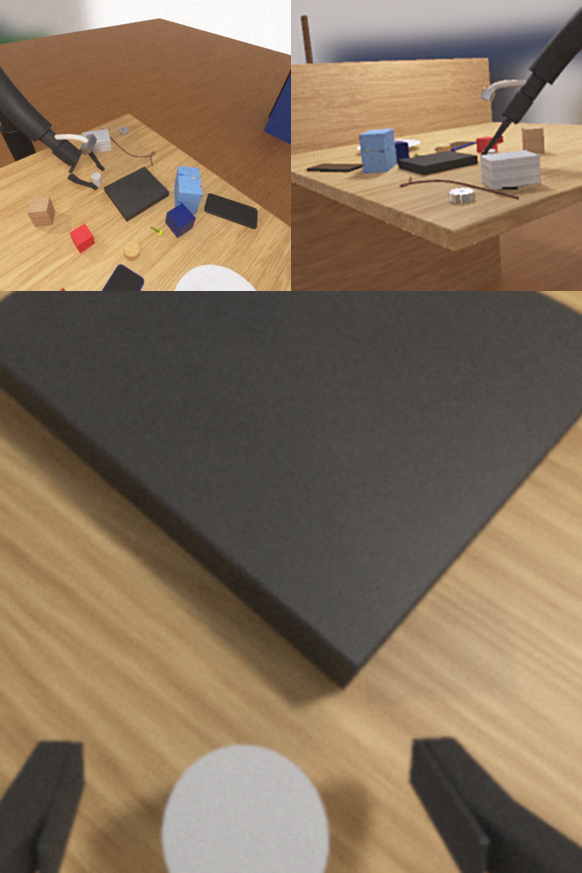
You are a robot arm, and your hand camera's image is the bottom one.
measured fingertip distance to the box near 298,392 ... 95 mm
